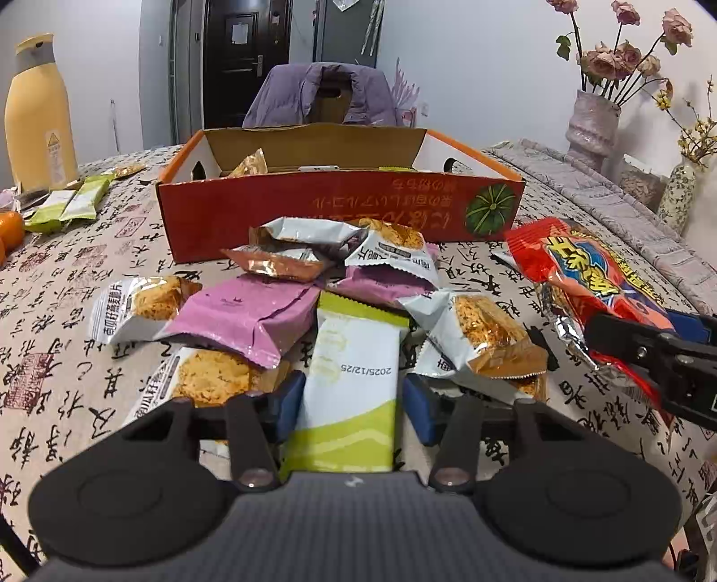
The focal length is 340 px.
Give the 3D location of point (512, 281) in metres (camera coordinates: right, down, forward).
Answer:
(0.137, -0.015, 0.269)

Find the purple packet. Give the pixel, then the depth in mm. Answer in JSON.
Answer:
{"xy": [251, 314], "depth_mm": 166}

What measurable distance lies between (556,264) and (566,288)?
14 mm

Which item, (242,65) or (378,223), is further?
(242,65)

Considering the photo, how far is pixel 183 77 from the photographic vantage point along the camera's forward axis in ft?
9.282

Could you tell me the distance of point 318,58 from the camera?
2426mm

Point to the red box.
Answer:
(314,211)

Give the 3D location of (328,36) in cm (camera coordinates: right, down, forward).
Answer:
(-23.9, -230.9, 228.9)

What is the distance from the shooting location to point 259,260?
0.199 meters

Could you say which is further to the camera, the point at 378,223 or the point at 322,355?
the point at 378,223

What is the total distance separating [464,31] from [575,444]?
1.840 metres

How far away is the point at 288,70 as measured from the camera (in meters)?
1.009

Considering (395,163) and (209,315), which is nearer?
(209,315)

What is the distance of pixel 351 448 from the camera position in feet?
0.405

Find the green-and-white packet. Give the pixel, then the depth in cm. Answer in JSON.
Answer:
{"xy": [354, 358], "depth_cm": 16.2}

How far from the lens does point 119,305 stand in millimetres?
182

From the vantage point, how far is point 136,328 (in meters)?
0.171

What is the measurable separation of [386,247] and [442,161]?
0.270 m

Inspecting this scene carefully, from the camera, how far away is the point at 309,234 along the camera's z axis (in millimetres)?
218

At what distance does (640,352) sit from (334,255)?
189mm
